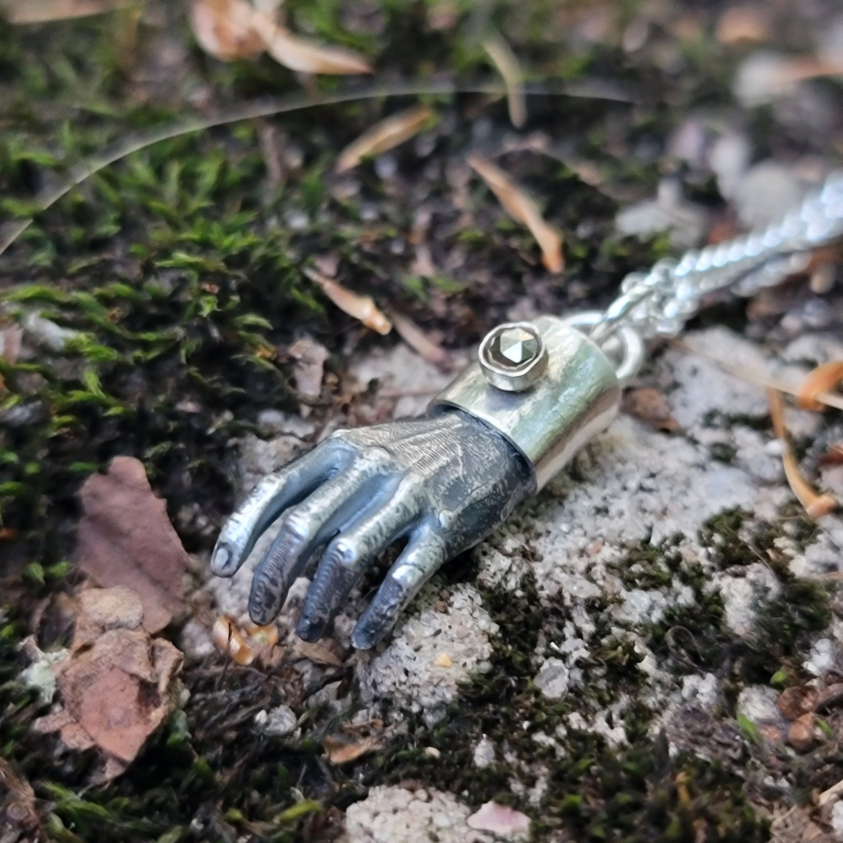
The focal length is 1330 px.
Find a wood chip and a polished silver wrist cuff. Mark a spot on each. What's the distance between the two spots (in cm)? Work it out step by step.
Wood chip: at (131, 541), depth: about 7.6 cm
Polished silver wrist cuff: at (546, 387), depth: about 7.7 cm
Difference across the image: about 2.5 cm
Depth difference = 7.7 - 7.6 = 0.1 cm
Distance = sqrt(difference across the image^2 + depth difference^2) = sqrt(2.5^2 + 0.1^2) = 2.5 cm
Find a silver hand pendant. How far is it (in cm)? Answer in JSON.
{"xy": [427, 476], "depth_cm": 7.3}
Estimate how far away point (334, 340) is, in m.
0.09
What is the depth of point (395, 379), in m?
0.09
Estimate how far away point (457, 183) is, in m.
0.10
